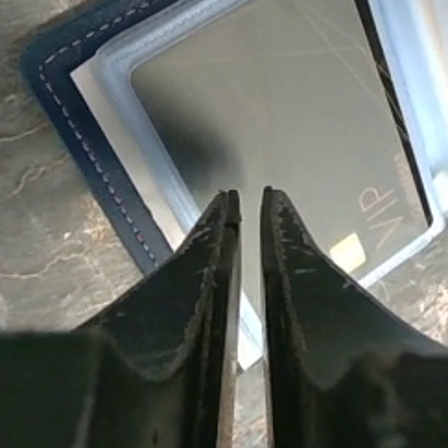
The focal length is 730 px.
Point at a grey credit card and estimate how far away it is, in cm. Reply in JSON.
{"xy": [273, 96], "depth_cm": 16.0}
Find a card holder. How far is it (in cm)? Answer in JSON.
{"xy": [354, 56], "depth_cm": 16.6}
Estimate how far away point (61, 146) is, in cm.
14.7
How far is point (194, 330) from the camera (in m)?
0.079
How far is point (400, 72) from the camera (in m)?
0.175
